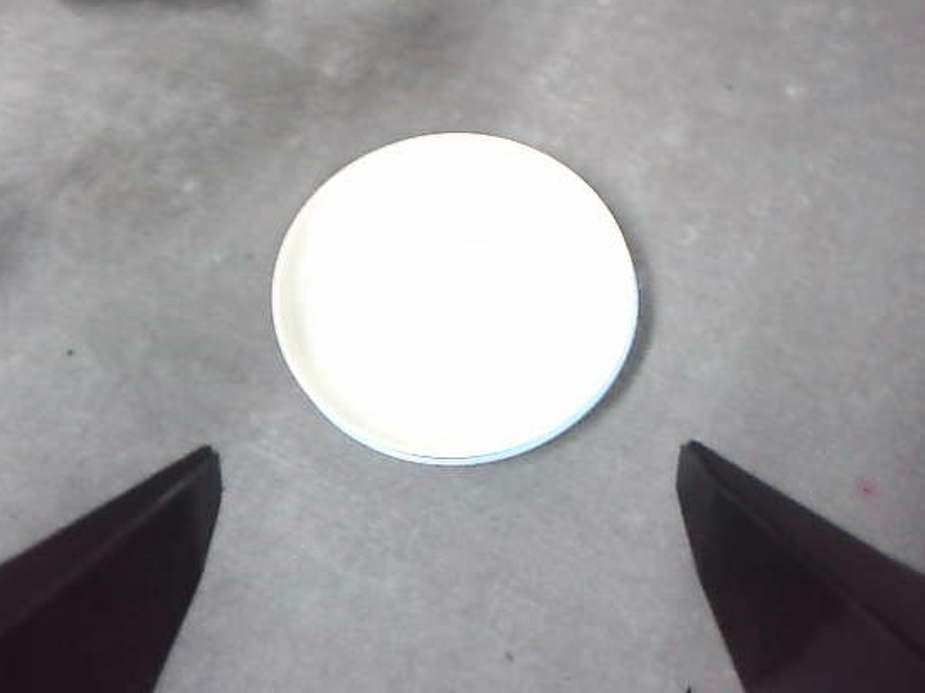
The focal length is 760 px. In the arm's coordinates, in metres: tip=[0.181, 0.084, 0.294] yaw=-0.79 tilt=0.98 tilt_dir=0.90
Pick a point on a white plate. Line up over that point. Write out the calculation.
White plate: at (453, 298)
Spot straight below the gripper: (546, 689)
Gap right in the picture ≈ -0.041 m
Gap up in the picture ≈ 0.206 m
Picture right, in the arm's axes = (cos(yaw), sin(yaw)) = (cos(-0.79), sin(-0.79)) = (0.704, -0.710)
Picture up, in the arm's axes = (-sin(yaw), cos(yaw)) = (0.710, 0.704)
Move = gap right × picture right + gap up × picture up = -0.041 × (0.704, -0.710) + 0.206 × (0.710, 0.704) = (0.117, 0.174) m
Goal = tip + move = (0.181, 0.084) + (0.117, 0.174) = (0.298, 0.258) m
Distance to move = √(0.117² + 0.174²) = 0.210 m
Lined up before the move (within 0.02 m)? 0.210 ≥ 0.02, so no
